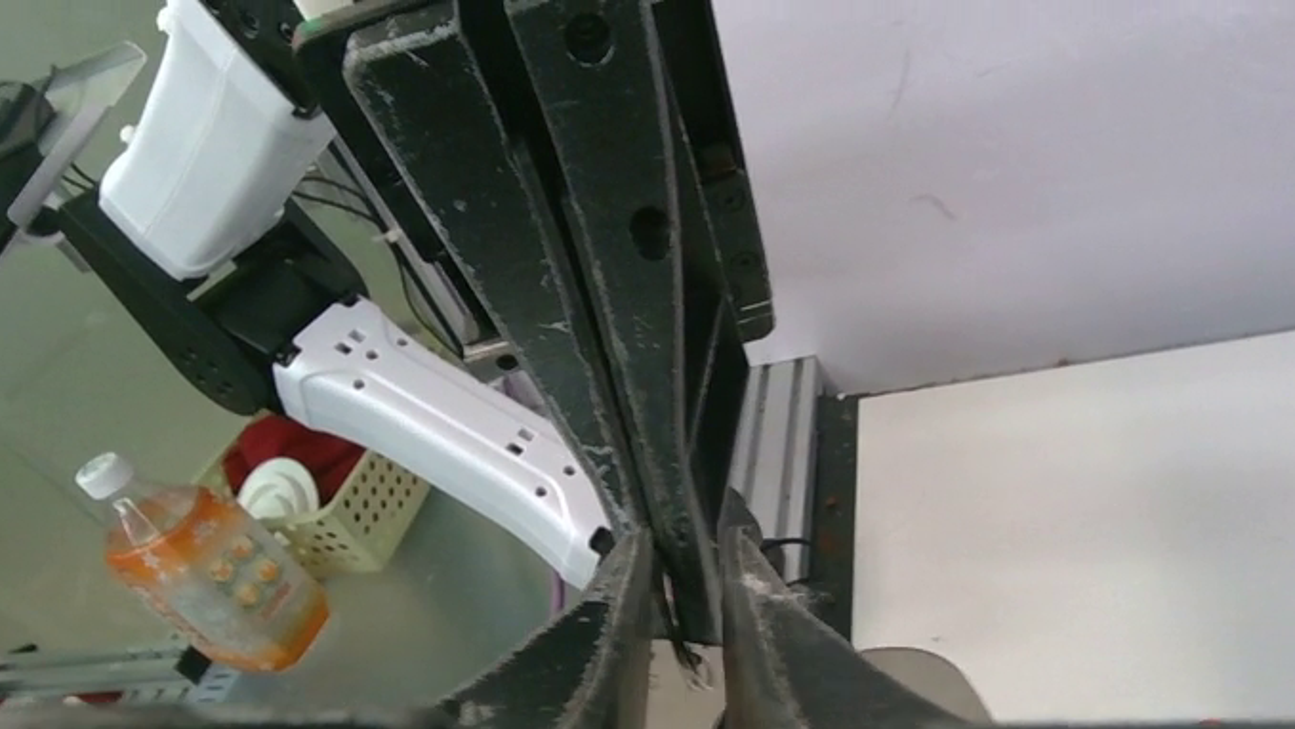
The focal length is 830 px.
> Tell me how wide the orange bottle is. No need to be exact.
9 centimetres
> How long do you think the orange bottle is? No need to be exact.
20 centimetres
> From the camera, how far is the yellow basket? No need to be exact.
66 centimetres
